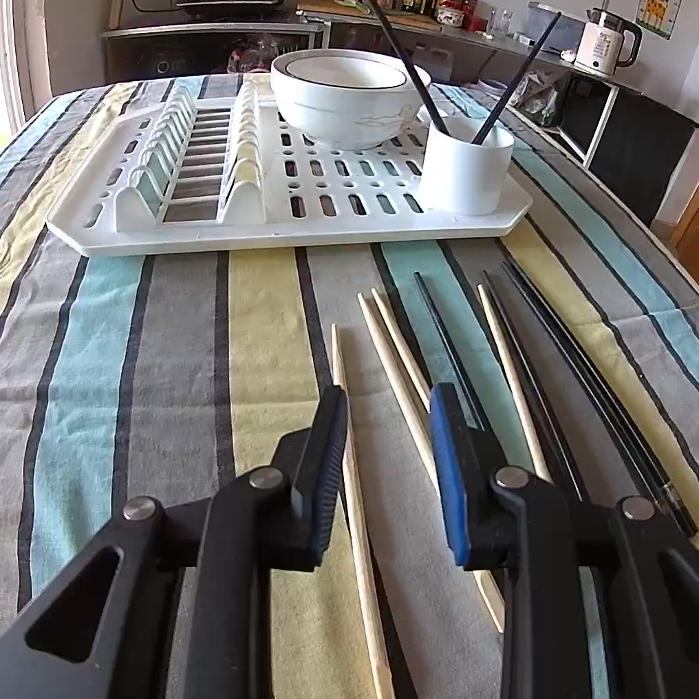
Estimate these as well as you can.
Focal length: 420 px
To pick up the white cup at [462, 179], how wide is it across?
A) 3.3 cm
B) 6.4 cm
B
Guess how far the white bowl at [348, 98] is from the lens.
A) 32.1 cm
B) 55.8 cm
A
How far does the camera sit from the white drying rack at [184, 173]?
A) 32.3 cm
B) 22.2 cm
A
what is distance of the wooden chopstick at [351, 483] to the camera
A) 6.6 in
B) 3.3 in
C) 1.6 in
A
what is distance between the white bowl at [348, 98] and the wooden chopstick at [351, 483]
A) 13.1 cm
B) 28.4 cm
B
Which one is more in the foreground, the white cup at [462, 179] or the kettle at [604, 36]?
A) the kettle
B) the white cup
B
